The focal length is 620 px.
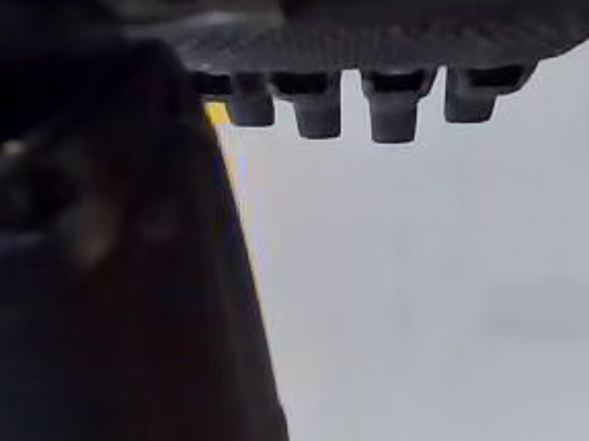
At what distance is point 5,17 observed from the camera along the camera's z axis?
2.05 inches

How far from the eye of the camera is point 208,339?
6.3 centimetres

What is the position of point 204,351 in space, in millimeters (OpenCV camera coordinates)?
(-9, 13, 62)

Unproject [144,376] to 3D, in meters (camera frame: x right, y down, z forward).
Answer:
(-0.014, 0.014, 0.057)

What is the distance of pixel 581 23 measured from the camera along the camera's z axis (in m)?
0.061

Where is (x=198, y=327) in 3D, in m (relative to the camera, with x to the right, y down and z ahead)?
(-0.009, 0.011, 0.062)

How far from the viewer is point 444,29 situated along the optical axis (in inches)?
2.88

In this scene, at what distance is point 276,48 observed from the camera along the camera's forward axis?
0.254ft

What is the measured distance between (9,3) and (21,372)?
3.1 centimetres

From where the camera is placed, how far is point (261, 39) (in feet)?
0.236

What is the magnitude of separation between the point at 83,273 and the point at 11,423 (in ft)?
0.044

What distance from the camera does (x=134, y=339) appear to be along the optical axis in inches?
2.23

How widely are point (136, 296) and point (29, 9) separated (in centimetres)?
2.7

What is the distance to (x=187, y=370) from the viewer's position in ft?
0.200

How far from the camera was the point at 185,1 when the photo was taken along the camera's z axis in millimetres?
56
